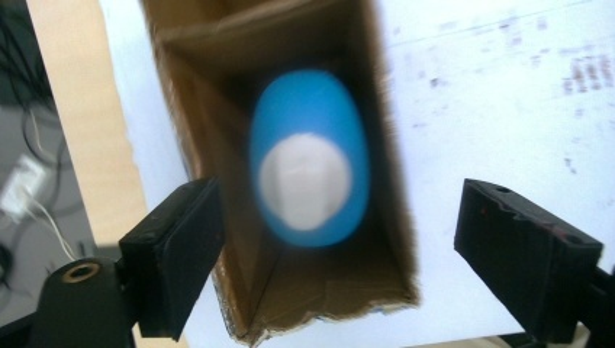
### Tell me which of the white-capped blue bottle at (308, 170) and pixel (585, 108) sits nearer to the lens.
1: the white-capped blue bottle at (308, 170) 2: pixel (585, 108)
1

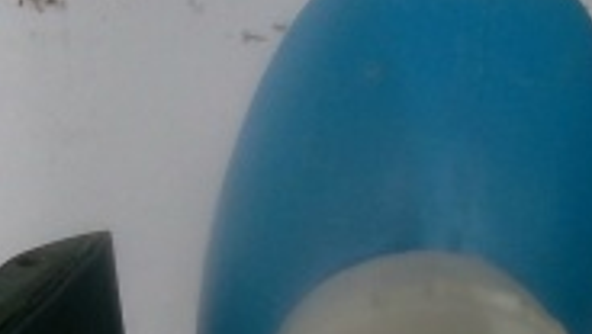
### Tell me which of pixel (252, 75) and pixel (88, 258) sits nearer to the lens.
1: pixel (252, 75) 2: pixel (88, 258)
2

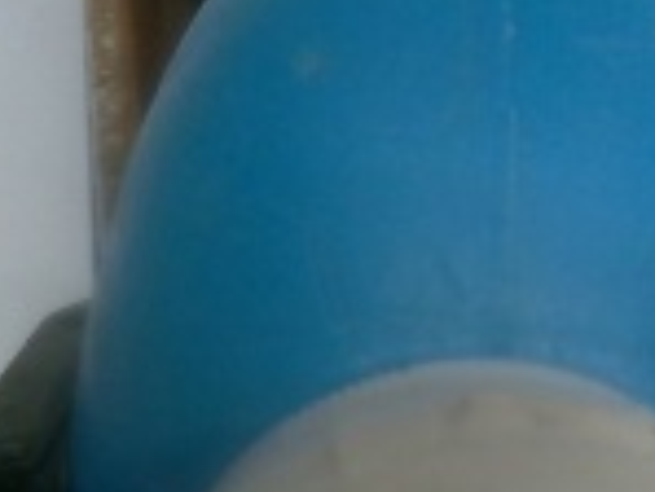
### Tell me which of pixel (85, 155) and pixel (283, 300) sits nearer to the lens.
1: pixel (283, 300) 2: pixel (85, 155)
1

